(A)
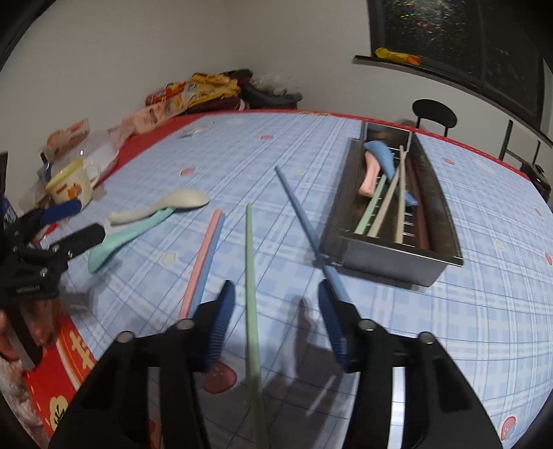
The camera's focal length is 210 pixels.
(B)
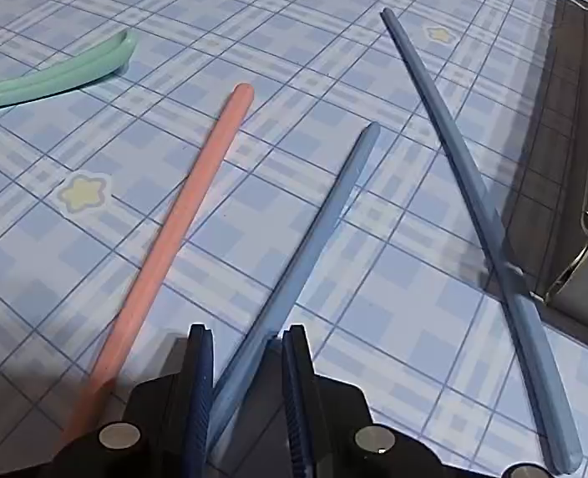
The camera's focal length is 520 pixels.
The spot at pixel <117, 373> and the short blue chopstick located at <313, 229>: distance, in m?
0.074
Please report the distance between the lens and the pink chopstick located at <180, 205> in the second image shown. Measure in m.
0.159
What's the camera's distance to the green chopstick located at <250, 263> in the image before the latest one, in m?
0.174
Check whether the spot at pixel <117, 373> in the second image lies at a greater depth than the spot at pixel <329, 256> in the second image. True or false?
False
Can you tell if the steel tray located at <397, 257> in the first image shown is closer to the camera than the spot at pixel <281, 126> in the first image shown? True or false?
True
